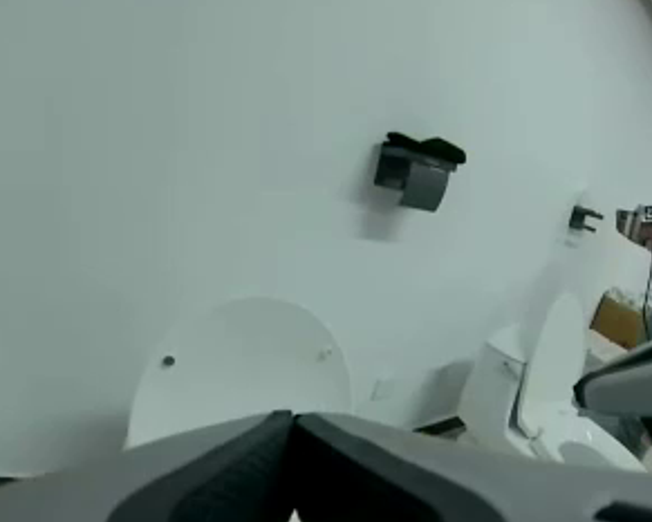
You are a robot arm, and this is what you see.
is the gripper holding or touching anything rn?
I can't see it holding or touching anything.

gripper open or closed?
It looks closed, with the dark fingers meeting at the bottom of the frame.

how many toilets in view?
There is one toilet.

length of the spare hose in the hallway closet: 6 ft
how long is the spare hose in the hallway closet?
The spare hose is 6 ft long.

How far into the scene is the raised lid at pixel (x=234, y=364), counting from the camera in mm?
That's 489 millimetres.

